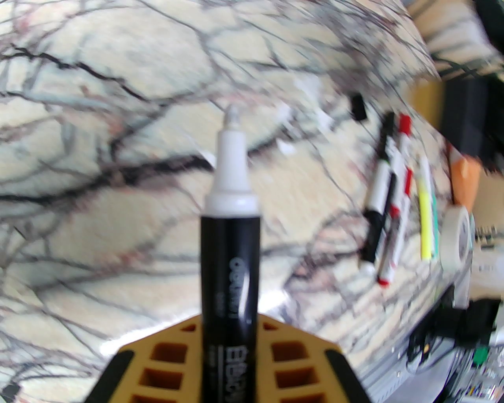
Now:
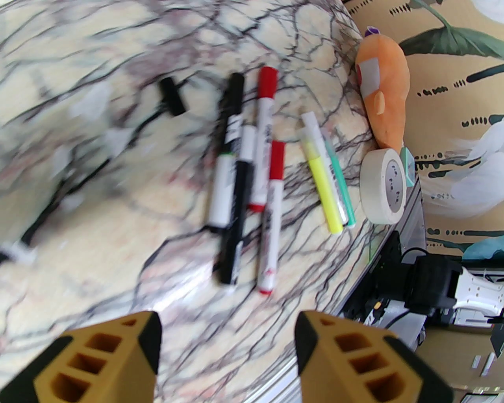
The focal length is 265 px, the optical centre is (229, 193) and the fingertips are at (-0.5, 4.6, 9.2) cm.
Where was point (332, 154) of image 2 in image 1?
[433, 195]
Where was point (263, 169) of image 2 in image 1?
[402, 184]
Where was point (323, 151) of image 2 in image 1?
[429, 190]
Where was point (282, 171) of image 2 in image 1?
[409, 192]
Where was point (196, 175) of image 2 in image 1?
[364, 172]
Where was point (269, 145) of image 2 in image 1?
[406, 169]
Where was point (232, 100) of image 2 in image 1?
[387, 128]
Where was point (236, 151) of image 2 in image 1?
[391, 163]
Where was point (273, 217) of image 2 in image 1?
[401, 224]
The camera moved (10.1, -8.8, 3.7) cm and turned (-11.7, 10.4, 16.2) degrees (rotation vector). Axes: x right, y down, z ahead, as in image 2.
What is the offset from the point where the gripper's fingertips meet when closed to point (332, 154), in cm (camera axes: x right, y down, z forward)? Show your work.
Match in image 1: (433, 195)
Lens distortion: too large to triangulate
Depth: about 28.5 cm
Right of the camera: about 11.9 cm
Down from the camera: about -4.5 cm
From the fingertips = (right, down, depth) - fingertips = (11.9, -4.5, 28.5) - (-0.5, 4.6, 9.2) = (12.4, -9.1, 19.3) cm
Is that point where the fingertips would close? no
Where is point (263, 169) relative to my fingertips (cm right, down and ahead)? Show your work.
Match in image 1: (402, 184)
Lens distortion: too large to triangulate
Depth: about 22.7 cm
Right of the camera = (x - centre x) * depth / focal length = (263 - 229) * 22.7 / 265 = 2.9 cm
Down from the camera = (y - centre y) * depth / focal length = (169 - 193) * 22.7 / 265 = -2.1 cm
From the fingertips = (right, down, depth) - fingertips = (2.9, -2.1, 22.7) - (-0.5, 4.6, 9.2) = (3.4, -6.7, 13.5) cm
Is that point where the fingertips would close? no
